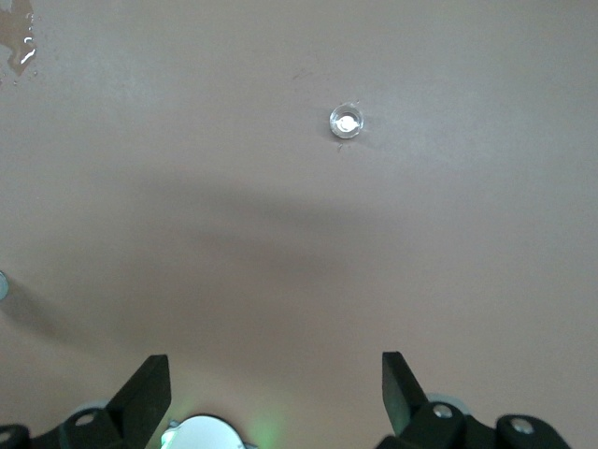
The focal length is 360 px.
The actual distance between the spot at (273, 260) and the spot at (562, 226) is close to 18 inches.
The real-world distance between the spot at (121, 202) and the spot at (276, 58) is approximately 15 inches.
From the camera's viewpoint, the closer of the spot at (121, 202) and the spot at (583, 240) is the spot at (583, 240).
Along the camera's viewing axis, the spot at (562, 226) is 22 inches out.
